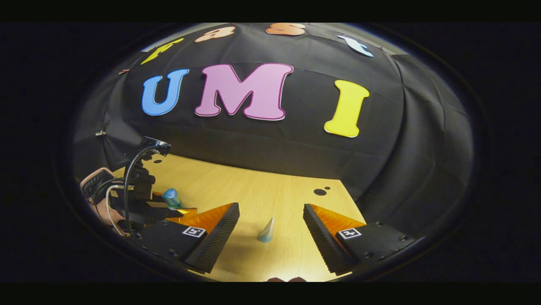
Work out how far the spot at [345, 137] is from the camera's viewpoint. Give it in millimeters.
about 485 millimeters
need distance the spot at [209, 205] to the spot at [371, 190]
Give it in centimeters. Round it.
about 87 centimeters
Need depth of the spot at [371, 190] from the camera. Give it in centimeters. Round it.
about 59 centimeters
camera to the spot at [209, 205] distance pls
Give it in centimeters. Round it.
about 34 centimeters
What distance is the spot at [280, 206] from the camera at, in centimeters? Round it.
about 39 centimeters
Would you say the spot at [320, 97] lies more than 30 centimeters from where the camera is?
yes
